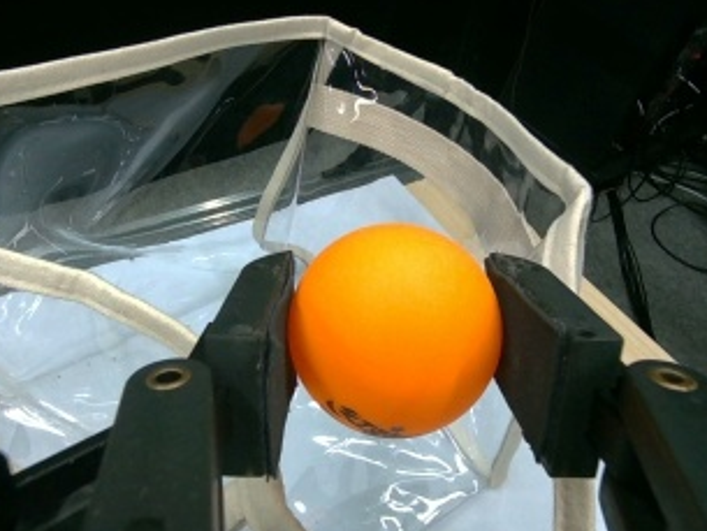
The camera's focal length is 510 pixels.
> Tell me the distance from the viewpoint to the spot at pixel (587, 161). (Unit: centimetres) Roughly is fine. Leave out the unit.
151
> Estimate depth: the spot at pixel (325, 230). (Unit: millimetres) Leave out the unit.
423
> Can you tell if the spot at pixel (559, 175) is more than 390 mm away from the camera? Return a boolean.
false
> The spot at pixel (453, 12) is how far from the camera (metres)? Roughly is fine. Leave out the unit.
1.22
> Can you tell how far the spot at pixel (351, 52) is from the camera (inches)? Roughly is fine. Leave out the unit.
11
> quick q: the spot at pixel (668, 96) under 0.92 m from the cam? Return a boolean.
false
